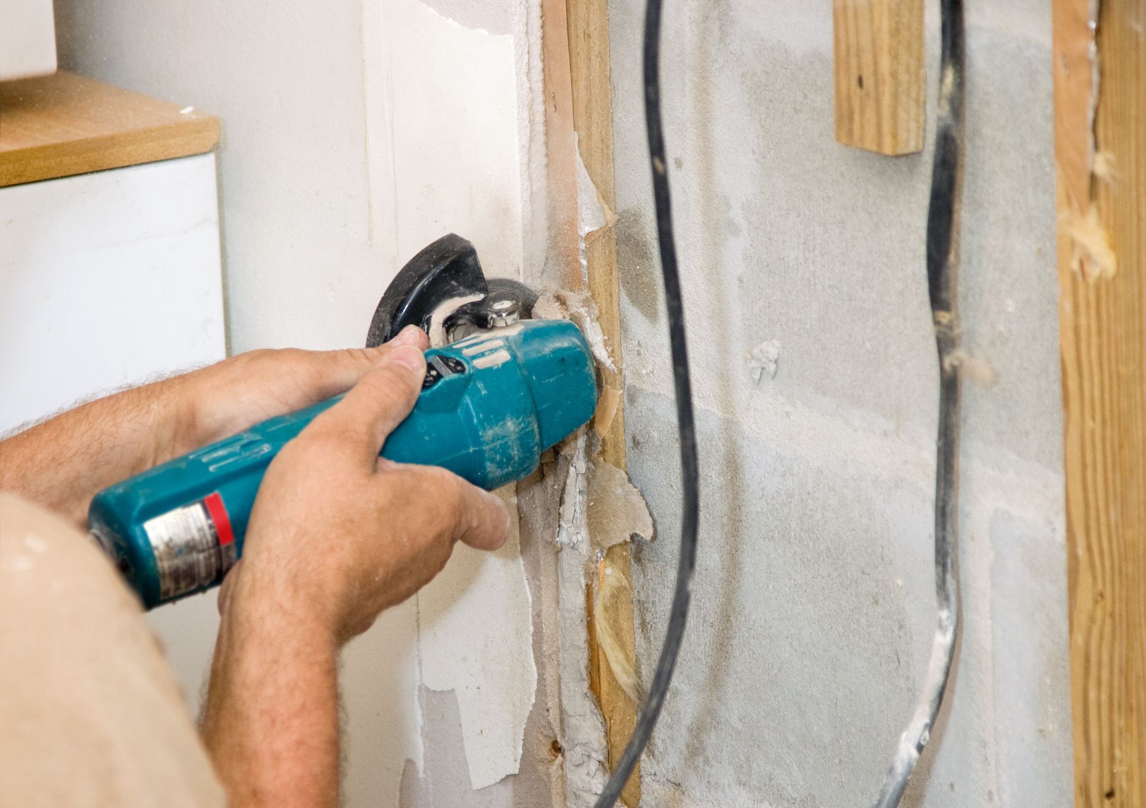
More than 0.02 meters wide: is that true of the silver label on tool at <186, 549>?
Yes
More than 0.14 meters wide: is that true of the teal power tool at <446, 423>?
No
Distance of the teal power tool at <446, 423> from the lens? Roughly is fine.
Depth: 31 inches.
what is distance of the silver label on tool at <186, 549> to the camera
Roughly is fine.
The depth is 28 inches.
